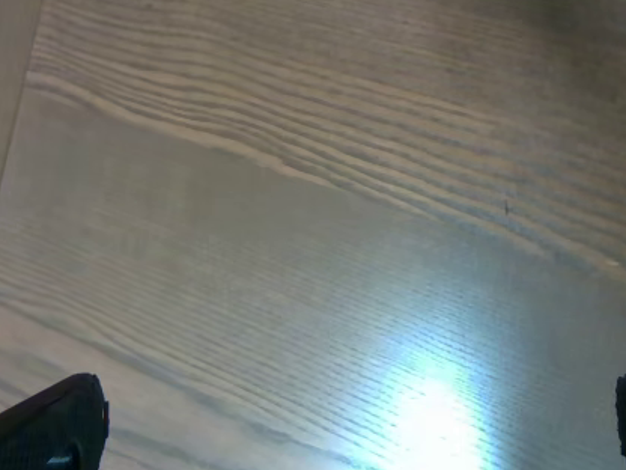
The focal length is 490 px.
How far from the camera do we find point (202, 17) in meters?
0.388

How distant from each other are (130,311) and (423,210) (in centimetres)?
25.4

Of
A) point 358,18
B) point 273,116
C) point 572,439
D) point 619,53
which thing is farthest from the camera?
point 273,116

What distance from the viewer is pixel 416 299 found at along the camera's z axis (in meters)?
0.339

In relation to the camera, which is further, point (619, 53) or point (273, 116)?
point (273, 116)

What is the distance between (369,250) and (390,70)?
5.07 inches

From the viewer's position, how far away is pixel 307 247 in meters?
0.365

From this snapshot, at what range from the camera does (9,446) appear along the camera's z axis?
76mm

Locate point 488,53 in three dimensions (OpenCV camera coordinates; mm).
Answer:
(118, -123, 314)

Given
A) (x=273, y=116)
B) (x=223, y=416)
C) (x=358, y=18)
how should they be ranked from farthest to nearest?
(x=223, y=416) → (x=273, y=116) → (x=358, y=18)

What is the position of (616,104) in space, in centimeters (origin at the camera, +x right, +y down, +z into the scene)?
(19.4, -8.3, 28.7)

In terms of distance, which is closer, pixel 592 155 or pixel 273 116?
pixel 592 155

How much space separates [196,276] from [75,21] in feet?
0.773

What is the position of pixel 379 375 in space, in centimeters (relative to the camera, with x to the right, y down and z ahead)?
(4.9, 10.1, 35.1)

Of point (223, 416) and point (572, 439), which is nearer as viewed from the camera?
point (572, 439)

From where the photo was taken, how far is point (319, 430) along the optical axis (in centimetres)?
37.0

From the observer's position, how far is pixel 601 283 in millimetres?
295

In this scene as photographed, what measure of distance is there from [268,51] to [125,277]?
0.705 feet

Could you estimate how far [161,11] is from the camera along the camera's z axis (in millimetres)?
400

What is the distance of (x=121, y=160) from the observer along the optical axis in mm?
419

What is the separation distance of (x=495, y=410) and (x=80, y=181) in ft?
1.226

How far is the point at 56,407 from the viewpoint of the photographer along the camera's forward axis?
8.2 cm

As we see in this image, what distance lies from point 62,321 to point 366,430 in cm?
27.4
